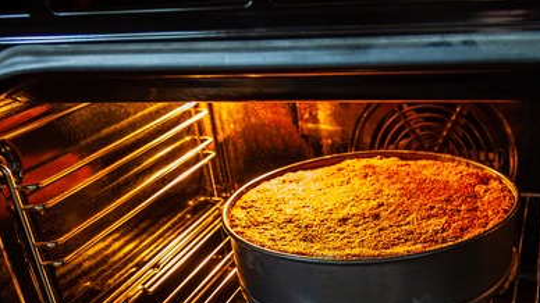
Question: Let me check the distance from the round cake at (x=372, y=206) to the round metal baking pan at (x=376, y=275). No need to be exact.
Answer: About 12 cm.

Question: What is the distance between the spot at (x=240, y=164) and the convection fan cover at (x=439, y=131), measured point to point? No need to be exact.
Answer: About 23 cm.

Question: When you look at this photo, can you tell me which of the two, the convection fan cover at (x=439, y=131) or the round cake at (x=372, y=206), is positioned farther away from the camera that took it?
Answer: The convection fan cover.

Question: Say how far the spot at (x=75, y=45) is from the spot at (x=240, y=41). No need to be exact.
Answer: About 11 cm.

